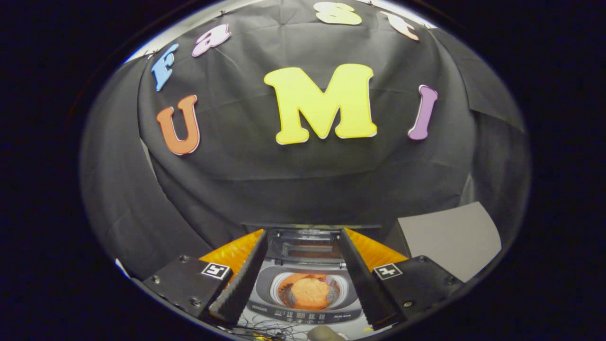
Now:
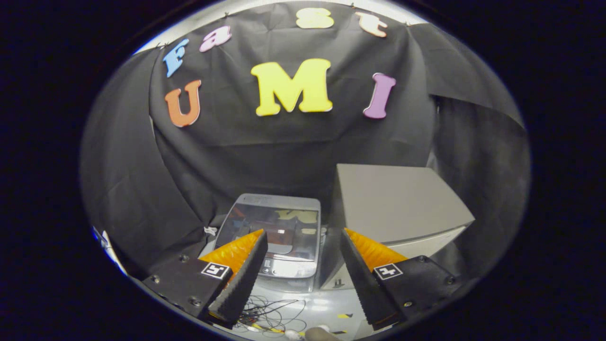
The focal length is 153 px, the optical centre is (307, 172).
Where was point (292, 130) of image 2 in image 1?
[324, 161]
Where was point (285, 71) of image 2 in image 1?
[313, 81]
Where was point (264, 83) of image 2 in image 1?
[285, 98]
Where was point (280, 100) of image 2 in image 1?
[309, 122]
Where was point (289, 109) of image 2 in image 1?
[323, 134]
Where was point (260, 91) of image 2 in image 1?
[280, 109]
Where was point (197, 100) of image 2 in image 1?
[195, 121]
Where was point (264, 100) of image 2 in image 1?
[287, 122]
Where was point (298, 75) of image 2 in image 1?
[332, 86]
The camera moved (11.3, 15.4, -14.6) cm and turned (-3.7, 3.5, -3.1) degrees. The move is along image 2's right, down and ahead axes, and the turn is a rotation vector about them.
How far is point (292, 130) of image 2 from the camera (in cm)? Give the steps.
In image 1: (324, 161)
Lens distortion: too large to triangulate
Estimated depth: about 72.4 cm
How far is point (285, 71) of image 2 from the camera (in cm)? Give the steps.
In image 1: (313, 81)
Lens distortion: too large to triangulate
Estimated depth: about 53.4 cm
